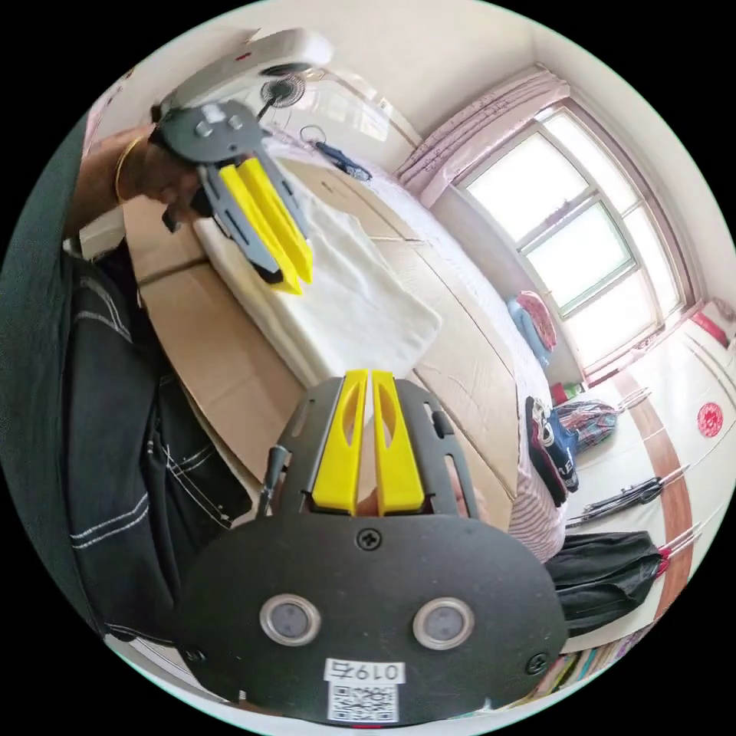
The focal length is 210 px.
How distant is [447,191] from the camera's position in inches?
71.45

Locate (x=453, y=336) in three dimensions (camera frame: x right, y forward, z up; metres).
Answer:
(0.224, 0.549, 0.105)

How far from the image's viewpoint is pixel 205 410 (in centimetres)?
16.4

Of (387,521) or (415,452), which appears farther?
(415,452)

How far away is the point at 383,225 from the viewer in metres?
0.673

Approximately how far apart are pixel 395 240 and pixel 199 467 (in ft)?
2.589

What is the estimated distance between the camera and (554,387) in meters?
2.081

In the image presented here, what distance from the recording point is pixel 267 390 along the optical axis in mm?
211

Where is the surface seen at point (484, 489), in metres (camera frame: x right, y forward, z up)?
(0.221, 0.349, -0.222)

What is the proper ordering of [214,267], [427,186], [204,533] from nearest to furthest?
[204,533] < [214,267] < [427,186]

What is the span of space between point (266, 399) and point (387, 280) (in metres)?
0.313

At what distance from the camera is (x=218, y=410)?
172 millimetres

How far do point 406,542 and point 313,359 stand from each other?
204mm

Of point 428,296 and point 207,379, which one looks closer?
point 207,379

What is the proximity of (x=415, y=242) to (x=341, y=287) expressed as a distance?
67.0cm

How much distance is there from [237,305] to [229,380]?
3.92 inches

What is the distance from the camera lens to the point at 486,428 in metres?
0.446

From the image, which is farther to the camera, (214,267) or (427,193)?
(427,193)

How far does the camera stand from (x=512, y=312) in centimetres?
174.0

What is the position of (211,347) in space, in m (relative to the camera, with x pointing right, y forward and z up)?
(-0.167, 0.189, 0.029)

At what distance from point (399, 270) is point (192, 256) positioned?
1.580ft

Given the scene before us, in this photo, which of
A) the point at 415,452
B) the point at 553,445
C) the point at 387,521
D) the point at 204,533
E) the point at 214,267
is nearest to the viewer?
the point at 387,521

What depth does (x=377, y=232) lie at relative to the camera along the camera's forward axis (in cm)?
59.4
